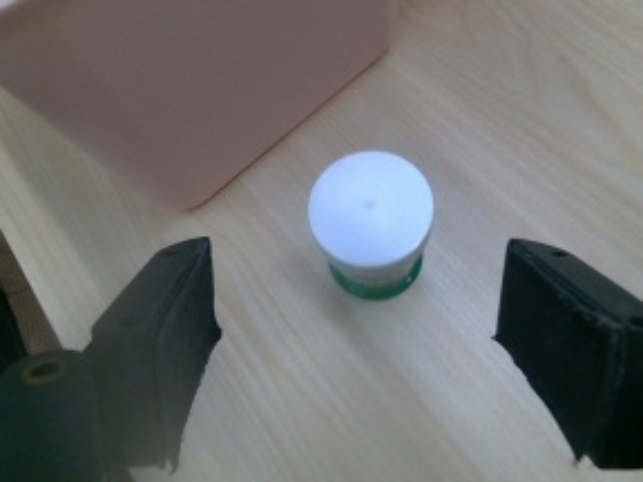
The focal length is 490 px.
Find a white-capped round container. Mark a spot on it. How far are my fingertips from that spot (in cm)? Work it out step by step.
Where the fingertips would meet: at (352, 268), depth ≈ 11.2 cm
White-capped round container: at (371, 195), depth ≈ 15.8 cm
Forward = object depth - fingertip depth = 15.8 - 11.2 = 4.6 cm
Right of the fingertips ≈ 1.0 cm
Down from the fingertips ≈ -2.1 cm
Distance = √(forward² + right² + down²) = √(4.6² + 1.0² + (-2.1)²) = 5.2 cm
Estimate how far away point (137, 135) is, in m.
0.163
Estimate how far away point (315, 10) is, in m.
0.175
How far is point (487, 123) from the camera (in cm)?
21.9
